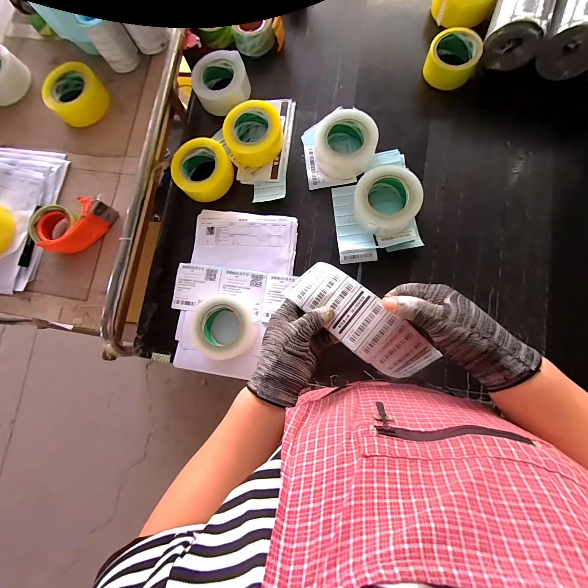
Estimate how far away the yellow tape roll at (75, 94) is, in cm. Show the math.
Opposite edges: (51, 70), (100, 120)
Real size: about 16.0 cm
Size in pixels = sqrt((100 - 51)^2 + (120 - 70)^2) = 70 px
Focal length: about 270 px
Depth = focal length * real size / size in pixels = 270 * 16.0 / 70 = 61.7 cm
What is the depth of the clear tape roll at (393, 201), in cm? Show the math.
Opposite edges: (388, 165), (388, 237)
Real size: about 14.2 cm
Size in pixels = 237 - 165 = 72 px
Depth = focal length * real size / size in pixels = 270 * 14.2 / 72 = 53.2 cm
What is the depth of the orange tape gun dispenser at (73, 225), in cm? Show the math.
Opposite edges: (30, 237), (118, 213)
Real size: about 18.7 cm
Size in pixels = sqrt((118 - 30)^2 + (237 - 213)^2) = 91 px
Depth = focal length * real size / size in pixels = 270 * 18.7 / 91 = 55.5 cm
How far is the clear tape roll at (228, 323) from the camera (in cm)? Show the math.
Opposite edges: (190, 327), (258, 327)
Real size: about 13.2 cm
Size in pixels = 258 - 190 = 68 px
Depth = focal length * real size / size in pixels = 270 * 13.2 / 68 = 52.4 cm
